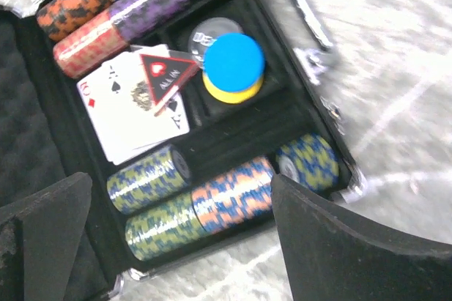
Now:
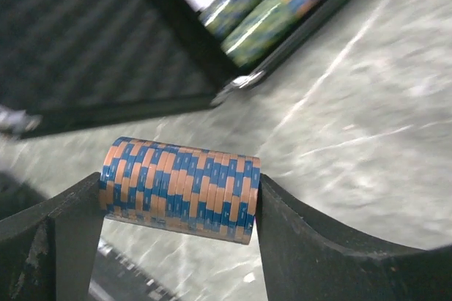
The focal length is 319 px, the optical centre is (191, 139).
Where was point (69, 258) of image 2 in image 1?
on the gripper
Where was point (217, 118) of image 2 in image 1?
hidden
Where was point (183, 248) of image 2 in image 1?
out of view
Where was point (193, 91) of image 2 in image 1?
[80, 295]
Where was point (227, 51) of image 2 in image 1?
[129, 242]
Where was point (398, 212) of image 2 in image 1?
out of view
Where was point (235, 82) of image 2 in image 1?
[131, 275]
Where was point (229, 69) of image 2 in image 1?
[128, 258]
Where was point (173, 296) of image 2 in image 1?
out of view
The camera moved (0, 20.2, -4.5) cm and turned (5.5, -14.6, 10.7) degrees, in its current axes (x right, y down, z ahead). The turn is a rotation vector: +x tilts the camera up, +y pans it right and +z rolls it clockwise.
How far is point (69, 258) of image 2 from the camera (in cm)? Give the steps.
In image 1: it moves with the camera, so can't triangulate
Estimated depth: about 9.9 cm
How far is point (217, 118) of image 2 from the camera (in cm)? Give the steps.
In image 1: hidden, so can't triangulate
Estimated depth: about 36.4 cm
